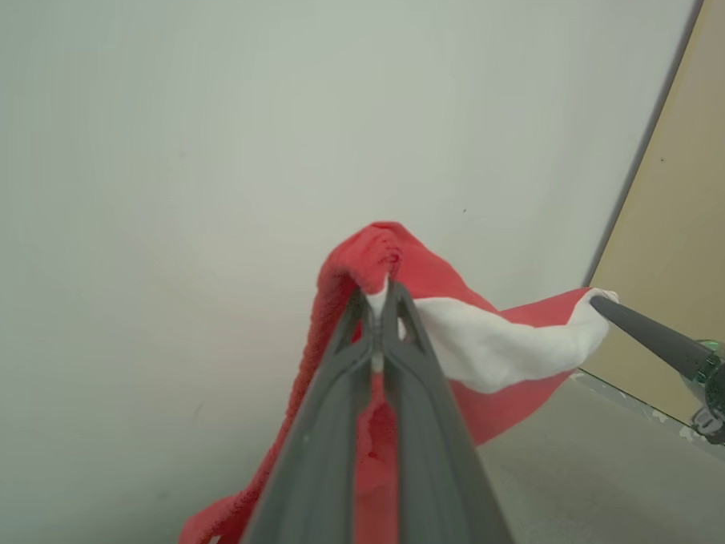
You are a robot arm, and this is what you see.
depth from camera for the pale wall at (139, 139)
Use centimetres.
28.9 cm
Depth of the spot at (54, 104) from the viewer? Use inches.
9.8 in
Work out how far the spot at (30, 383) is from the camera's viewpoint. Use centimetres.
29.6 cm
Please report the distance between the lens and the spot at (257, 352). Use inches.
17.6 in
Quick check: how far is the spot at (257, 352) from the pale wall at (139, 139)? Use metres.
0.251 m
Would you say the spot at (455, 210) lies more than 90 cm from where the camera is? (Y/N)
N
